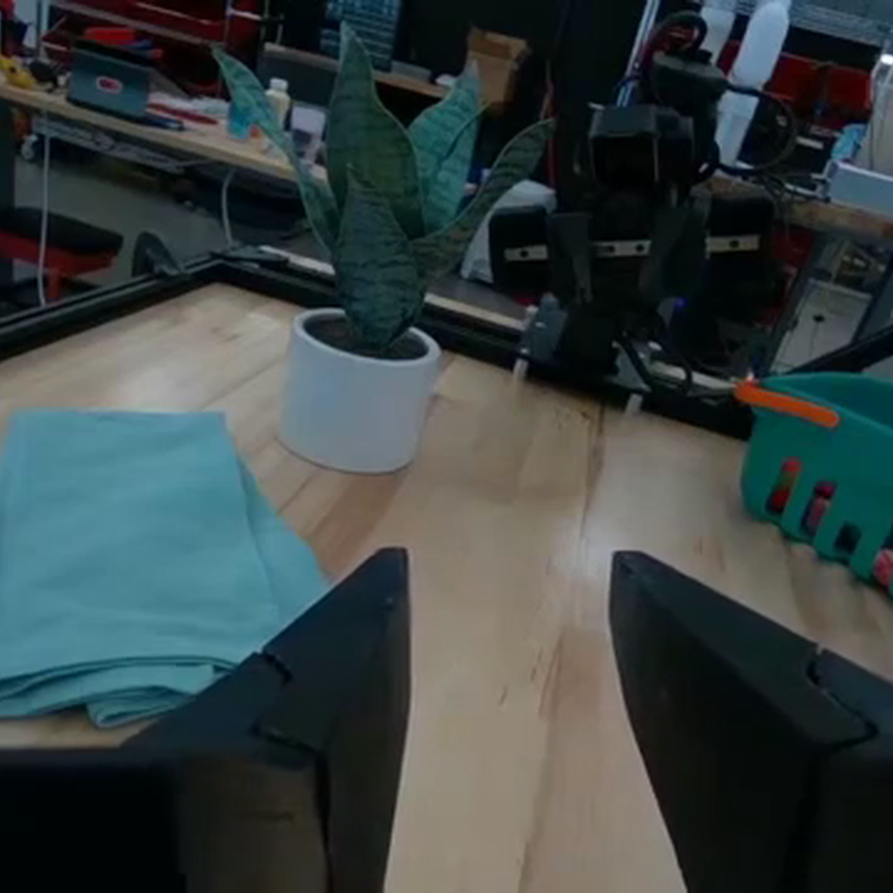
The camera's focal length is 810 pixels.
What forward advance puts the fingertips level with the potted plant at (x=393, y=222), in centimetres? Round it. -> I'd say 35 cm.
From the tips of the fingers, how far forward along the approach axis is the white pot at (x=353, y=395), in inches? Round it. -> Approx. 14 in.
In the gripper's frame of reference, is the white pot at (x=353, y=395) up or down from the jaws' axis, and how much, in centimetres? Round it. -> Go 7 cm down.
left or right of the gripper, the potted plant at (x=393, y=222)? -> Left, no doubt.
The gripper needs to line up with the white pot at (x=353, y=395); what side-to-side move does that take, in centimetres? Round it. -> 6 cm left, approximately.
